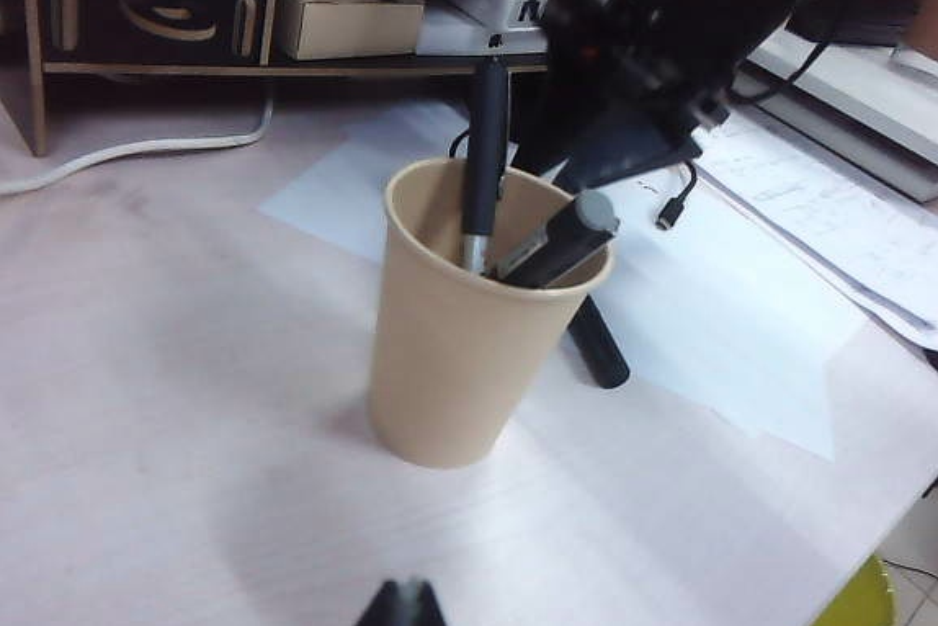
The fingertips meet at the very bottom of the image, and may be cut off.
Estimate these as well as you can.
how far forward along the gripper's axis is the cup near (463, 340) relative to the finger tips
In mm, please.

127 millimetres

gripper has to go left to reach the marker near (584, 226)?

no

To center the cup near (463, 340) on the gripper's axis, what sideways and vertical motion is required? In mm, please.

2 millimetres right, 38 millimetres down

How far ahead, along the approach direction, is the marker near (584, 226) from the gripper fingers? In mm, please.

117 millimetres

